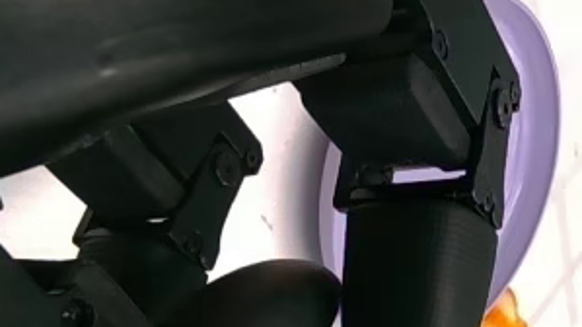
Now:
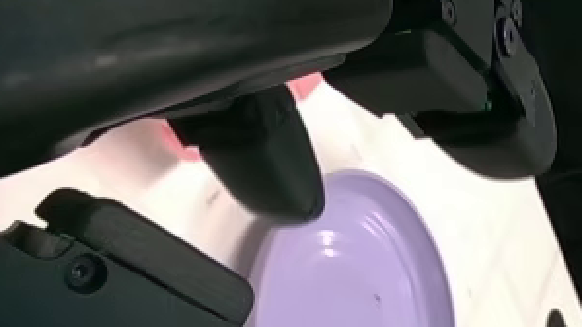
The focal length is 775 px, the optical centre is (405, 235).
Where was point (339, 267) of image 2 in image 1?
hidden
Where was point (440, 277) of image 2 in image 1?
[553, 129]
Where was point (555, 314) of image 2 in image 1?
out of view
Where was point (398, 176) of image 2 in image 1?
[543, 6]
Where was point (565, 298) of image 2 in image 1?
out of view
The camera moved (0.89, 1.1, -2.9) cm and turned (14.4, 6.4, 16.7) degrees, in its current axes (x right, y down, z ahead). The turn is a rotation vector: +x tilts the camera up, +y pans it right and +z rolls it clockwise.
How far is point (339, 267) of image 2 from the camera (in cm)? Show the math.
In image 1: hidden, so can't triangulate
Depth by eye ≈ 45.2 cm
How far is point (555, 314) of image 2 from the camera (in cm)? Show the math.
In image 1: out of view, so can't triangulate
Depth by eye ≈ 75.5 cm
